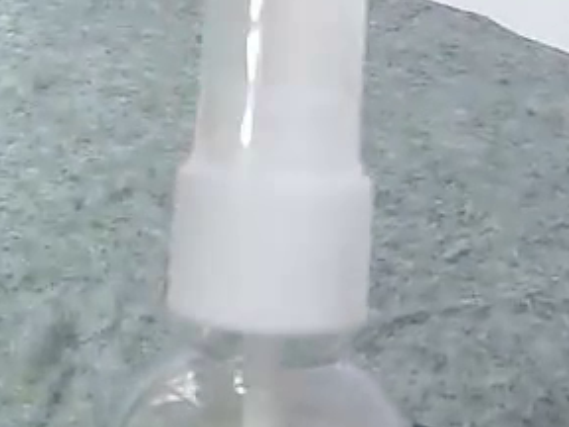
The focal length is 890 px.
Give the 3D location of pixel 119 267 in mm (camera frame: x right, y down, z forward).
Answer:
(-59, 19, 317)

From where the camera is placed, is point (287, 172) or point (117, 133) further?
point (117, 133)

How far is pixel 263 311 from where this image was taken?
0.375 feet

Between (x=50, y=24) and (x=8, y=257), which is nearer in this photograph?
(x=8, y=257)

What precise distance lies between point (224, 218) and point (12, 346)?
193mm

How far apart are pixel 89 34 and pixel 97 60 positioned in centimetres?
2.5

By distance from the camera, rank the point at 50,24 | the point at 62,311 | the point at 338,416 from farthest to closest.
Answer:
the point at 50,24 → the point at 62,311 → the point at 338,416

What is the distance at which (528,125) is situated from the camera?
40.5 centimetres

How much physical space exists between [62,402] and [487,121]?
0.233 m

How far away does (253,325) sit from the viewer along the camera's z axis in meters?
0.114

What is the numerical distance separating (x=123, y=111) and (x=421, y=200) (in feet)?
0.449

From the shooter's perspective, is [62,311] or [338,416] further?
[62,311]

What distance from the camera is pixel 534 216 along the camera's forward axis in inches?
13.95

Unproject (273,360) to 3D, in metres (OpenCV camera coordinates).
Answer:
(-0.001, 0.019, 0.114)

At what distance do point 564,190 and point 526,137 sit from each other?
3.9cm

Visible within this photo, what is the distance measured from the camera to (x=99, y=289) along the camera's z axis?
0.309 m

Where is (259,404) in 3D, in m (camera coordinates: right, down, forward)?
(-0.003, 0.024, 0.112)

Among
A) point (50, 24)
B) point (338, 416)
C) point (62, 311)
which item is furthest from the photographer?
point (50, 24)

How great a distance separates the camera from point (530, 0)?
0.474 metres

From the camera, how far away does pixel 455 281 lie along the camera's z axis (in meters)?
0.322

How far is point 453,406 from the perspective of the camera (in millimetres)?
278

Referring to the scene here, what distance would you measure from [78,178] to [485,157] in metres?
0.171

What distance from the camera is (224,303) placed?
115mm
